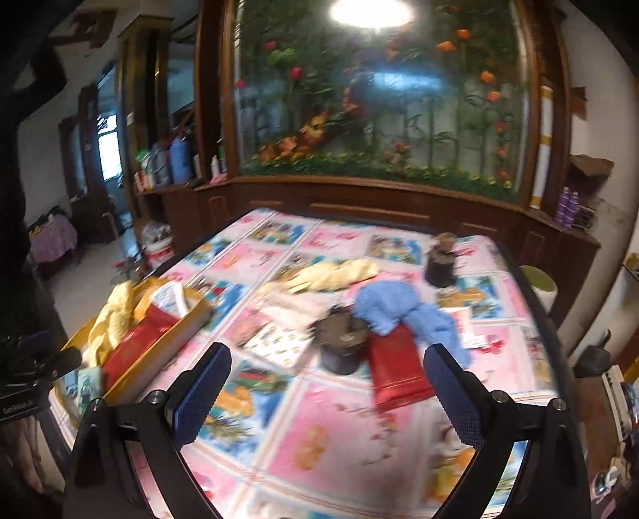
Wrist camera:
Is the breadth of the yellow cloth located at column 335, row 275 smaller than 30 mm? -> no
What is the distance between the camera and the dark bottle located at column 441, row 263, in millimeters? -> The depth is 387 mm.
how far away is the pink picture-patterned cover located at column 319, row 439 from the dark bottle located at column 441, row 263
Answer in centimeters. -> About 32.9 cm.
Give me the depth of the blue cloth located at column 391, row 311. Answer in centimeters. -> It's 29.8 cm away.
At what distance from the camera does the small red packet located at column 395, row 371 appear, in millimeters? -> Around 253 mm.
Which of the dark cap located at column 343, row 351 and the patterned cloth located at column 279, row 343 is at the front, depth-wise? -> Closer: the dark cap
